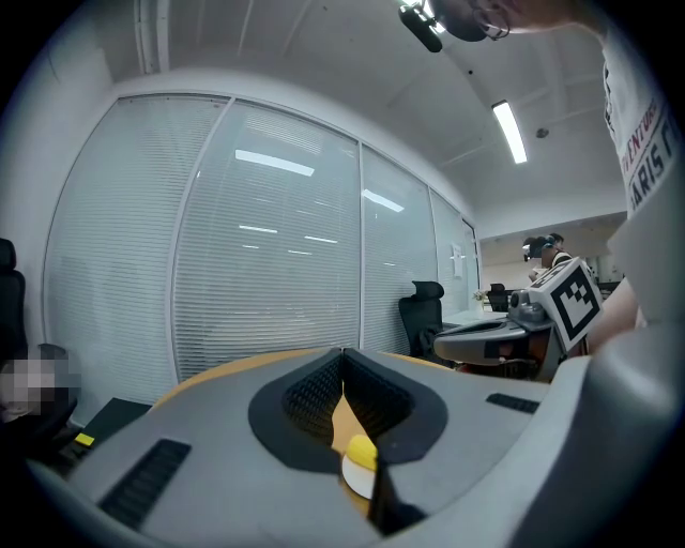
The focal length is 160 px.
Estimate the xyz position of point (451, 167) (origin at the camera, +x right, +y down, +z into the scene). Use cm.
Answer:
(210.6, -201.5, 244.2)

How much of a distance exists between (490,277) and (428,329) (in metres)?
3.159

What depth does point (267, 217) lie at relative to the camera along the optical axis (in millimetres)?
822

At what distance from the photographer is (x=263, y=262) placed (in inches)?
31.56

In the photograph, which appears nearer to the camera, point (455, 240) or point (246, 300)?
point (246, 300)

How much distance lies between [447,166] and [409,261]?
243.2 centimetres

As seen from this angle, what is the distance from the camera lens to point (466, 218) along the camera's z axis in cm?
250.4

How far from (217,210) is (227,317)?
55.0cm

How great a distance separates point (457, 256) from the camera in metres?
2.065

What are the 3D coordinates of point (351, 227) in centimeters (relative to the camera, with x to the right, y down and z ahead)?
(6.9, -31.1, 110.2)

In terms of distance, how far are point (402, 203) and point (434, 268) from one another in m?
0.773

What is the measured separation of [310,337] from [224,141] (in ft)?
4.285

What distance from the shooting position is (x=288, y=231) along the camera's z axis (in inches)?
34.66

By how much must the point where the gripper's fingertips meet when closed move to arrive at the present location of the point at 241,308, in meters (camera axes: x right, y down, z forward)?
(-0.511, 0.132, 0.615)

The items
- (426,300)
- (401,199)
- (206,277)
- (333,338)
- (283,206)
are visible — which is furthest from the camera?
(401,199)

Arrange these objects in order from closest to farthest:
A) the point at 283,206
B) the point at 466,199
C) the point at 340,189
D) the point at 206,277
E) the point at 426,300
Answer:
the point at 206,277 < the point at 283,206 < the point at 340,189 < the point at 426,300 < the point at 466,199

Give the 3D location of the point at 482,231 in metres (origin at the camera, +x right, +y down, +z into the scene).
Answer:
(3.009, -0.863, 2.772)

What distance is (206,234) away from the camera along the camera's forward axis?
2.151 feet

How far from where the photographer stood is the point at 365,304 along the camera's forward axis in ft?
3.613

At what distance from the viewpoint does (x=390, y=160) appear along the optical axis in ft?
4.666

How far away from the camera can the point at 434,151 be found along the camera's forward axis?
2.151 meters

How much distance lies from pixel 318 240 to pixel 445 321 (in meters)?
1.457

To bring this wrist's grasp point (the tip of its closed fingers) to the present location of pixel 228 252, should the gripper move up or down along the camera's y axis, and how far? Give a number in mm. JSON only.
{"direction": "up", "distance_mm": 153}

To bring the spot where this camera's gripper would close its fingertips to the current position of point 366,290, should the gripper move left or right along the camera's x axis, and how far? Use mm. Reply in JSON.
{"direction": "right", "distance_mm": 166}

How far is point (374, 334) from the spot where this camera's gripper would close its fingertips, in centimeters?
110.9

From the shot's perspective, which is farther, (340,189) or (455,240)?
(455,240)

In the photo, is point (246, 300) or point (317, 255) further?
point (317, 255)
